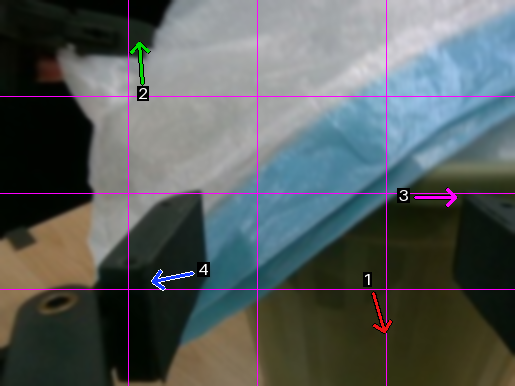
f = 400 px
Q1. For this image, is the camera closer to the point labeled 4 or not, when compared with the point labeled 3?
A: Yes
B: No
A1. A

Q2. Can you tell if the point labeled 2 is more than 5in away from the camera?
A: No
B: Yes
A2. B

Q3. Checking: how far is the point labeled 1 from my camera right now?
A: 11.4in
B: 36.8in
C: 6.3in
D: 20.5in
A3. C

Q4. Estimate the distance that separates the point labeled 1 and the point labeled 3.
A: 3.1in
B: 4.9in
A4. A

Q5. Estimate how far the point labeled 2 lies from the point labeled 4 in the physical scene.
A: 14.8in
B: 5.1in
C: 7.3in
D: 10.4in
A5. C

